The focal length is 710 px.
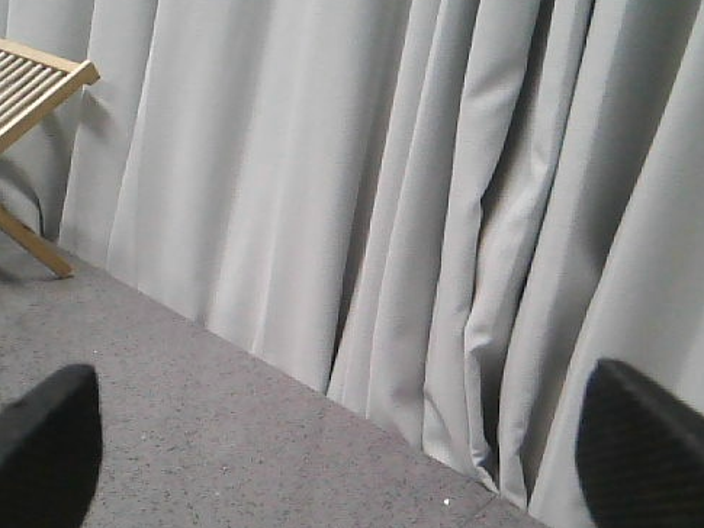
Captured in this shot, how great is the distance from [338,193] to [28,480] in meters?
0.637

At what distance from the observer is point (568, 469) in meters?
0.609

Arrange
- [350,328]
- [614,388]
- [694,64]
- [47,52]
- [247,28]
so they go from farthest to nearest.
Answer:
1. [47,52]
2. [247,28]
3. [350,328]
4. [694,64]
5. [614,388]

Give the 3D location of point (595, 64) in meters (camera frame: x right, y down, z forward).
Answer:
(0.186, -0.152, 0.537)

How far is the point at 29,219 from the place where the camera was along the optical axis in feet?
3.428

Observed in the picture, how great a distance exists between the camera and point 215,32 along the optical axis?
0.786m

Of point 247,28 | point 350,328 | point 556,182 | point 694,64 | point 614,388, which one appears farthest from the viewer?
point 247,28

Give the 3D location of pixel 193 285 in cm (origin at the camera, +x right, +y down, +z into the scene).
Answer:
(-19.3, 2.5, 87.0)

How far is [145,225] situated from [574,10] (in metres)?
0.571

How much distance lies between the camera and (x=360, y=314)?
715mm

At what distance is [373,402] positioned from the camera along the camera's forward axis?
0.719 m

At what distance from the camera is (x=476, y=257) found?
2.015 feet

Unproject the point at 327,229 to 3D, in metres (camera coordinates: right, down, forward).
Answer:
(-0.025, -0.035, 0.729)

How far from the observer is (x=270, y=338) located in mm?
799

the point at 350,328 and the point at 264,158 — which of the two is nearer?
the point at 350,328

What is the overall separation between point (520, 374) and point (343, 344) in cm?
20.6

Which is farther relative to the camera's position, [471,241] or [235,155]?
[235,155]

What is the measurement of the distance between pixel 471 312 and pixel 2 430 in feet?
1.819

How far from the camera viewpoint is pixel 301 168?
733 mm

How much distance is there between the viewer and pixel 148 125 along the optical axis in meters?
0.849

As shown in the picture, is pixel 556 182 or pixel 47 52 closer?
pixel 556 182

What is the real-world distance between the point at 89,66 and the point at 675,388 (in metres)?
0.714

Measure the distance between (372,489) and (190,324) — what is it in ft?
1.115
